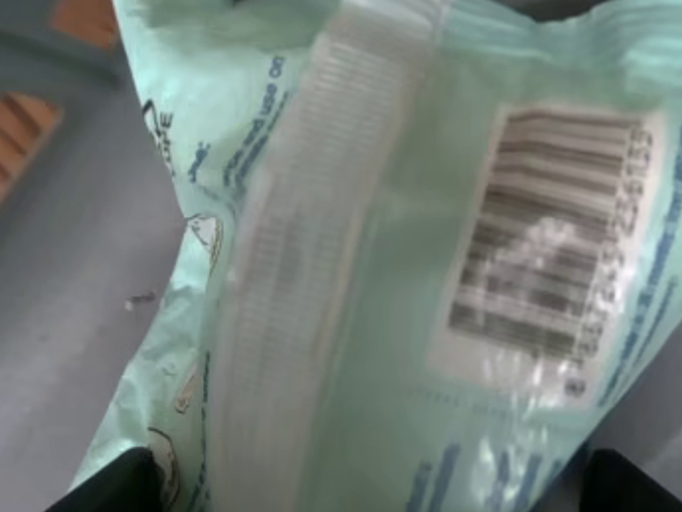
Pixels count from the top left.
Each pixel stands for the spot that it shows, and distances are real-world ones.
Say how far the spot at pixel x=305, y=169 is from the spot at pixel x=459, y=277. 2 cm
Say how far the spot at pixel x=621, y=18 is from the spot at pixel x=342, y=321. 5 cm
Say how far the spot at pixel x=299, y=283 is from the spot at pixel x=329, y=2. 4 cm
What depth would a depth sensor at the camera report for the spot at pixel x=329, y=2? 9 cm
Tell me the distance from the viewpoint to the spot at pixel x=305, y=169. 8 cm
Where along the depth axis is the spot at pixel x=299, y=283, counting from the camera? 8 cm
